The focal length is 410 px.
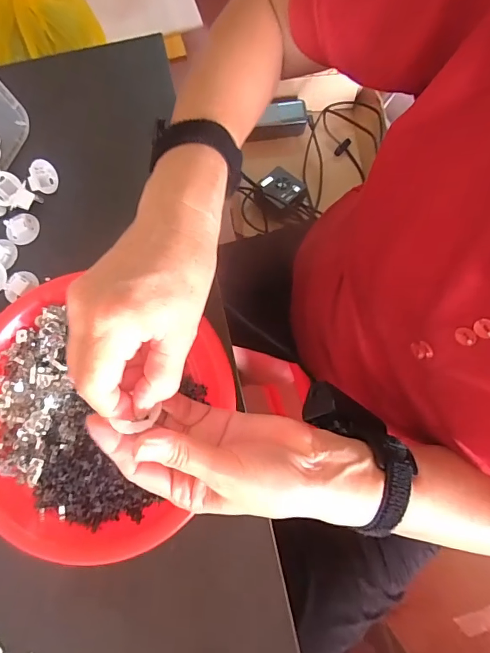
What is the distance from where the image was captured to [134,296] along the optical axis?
7.75 inches

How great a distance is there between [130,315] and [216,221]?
0.080 meters

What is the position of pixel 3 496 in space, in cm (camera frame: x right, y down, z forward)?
(-20.0, 13.9, 33.0)

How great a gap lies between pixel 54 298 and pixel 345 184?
697 mm

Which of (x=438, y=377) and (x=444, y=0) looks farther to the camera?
(x=438, y=377)

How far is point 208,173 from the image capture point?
233mm

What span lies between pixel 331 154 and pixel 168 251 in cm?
76.5

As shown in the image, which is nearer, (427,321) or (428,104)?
(428,104)

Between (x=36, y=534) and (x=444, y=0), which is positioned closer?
(x=444, y=0)

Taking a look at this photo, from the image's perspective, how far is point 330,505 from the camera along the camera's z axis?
0.871 feet

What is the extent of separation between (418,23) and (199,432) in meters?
0.277

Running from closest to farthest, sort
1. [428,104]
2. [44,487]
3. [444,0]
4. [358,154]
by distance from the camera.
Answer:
[444,0] < [428,104] < [44,487] < [358,154]

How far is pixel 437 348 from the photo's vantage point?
0.982 ft

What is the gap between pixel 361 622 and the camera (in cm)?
39.6

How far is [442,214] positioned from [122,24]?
0.924 meters

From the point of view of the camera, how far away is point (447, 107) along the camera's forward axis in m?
0.226

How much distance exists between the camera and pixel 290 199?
776mm

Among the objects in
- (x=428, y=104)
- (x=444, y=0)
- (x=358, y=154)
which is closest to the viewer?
(x=444, y=0)

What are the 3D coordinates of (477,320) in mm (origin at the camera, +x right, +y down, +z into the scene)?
(143, -5, 269)

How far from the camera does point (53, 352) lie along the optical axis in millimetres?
342

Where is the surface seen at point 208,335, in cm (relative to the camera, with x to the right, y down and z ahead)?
(-3.3, 0.6, 35.8)

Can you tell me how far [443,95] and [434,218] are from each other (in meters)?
0.071

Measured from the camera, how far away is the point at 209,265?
0.230 m
